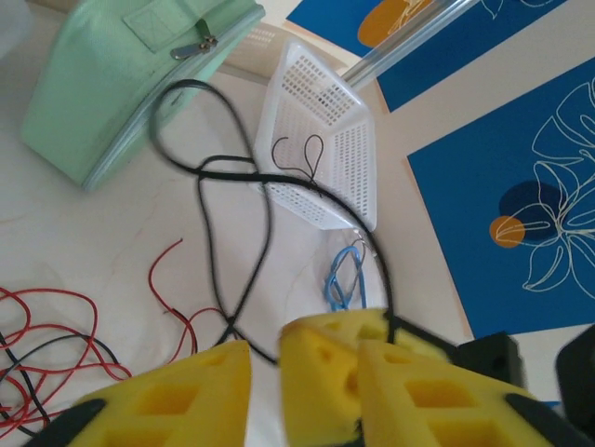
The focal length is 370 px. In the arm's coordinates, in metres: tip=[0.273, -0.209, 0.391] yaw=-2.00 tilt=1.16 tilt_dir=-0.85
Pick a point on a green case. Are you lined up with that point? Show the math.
Green case: at (112, 62)
Where the gripper would land, going straight down: (21, 418)
Offset right in the image ~ -0.053 m, ignoring height (the point only appears right of the landing spot because of the viewpoint)
Offset up in the image ~ 0.238 m
Image right, in the arm's axes = (cos(yaw), sin(yaw)) = (cos(-2.00), sin(-2.00)) = (-0.416, -0.909)
Image up, in the arm's axes = (-sin(yaw), cos(yaw)) = (0.909, -0.416)
Move = offset right * image right + offset up * image up = -0.053 * (-0.416, -0.909) + 0.238 * (0.909, -0.416) = (0.238, -0.051) m
New position = tip + move = (0.273, -0.209) + (0.238, -0.051) = (0.511, -0.260) m
Length of the move = sqrt(0.238**2 + (-0.051)**2) = 0.243 m
Lined up (within 0.02 m)? 0.243 >= 0.02, so no
